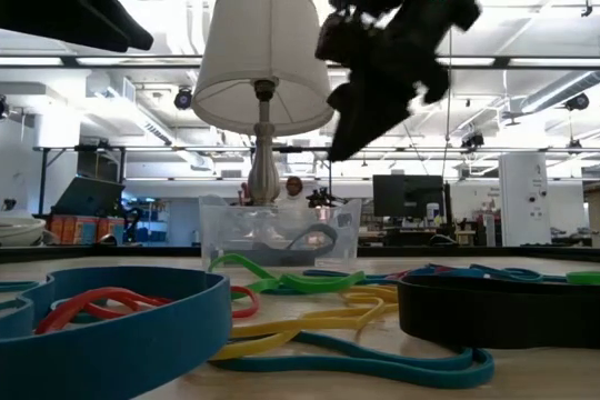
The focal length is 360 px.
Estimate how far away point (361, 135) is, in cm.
35.0
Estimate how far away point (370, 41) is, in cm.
34.6
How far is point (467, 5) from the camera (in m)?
0.37
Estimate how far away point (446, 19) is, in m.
0.36
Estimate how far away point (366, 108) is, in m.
0.34
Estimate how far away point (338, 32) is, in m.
0.34
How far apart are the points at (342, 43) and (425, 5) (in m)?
0.09
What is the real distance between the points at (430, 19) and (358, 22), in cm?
8.2
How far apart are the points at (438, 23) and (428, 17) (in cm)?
1.3
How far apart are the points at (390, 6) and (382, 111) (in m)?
0.12
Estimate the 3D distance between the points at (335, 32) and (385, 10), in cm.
8.6
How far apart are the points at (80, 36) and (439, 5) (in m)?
0.32
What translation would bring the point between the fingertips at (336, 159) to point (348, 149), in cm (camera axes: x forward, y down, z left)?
-2.0, -0.7, -1.0
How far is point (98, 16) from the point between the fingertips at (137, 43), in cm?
3.1
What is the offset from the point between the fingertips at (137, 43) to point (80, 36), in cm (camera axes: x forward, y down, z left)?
-2.3, 0.5, 2.8
